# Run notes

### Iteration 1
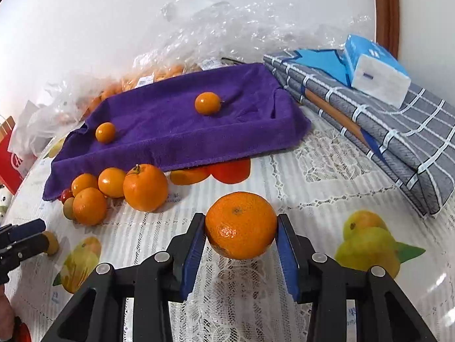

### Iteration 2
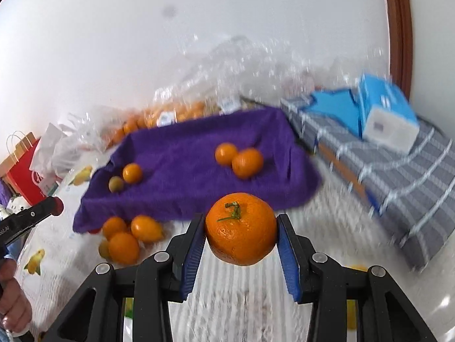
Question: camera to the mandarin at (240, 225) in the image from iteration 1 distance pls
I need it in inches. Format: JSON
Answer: {"value_in": 3.9}

